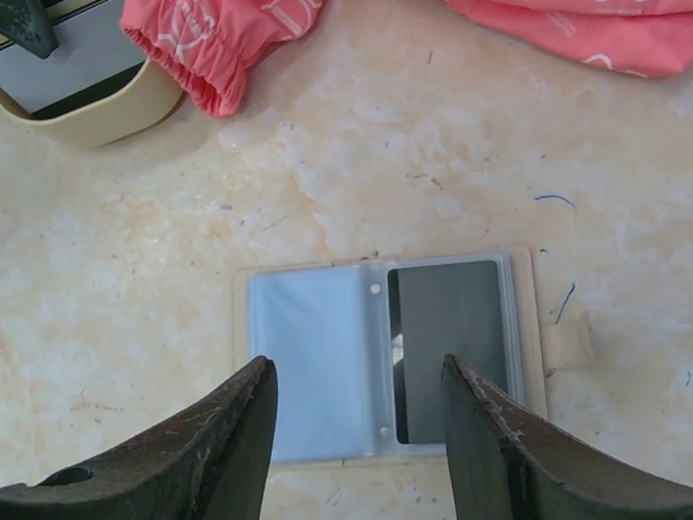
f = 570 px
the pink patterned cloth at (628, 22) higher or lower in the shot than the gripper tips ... Higher.
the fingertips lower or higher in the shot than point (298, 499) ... Higher.
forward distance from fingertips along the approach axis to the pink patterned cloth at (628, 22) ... 18.8cm.
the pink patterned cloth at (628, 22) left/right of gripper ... Right.
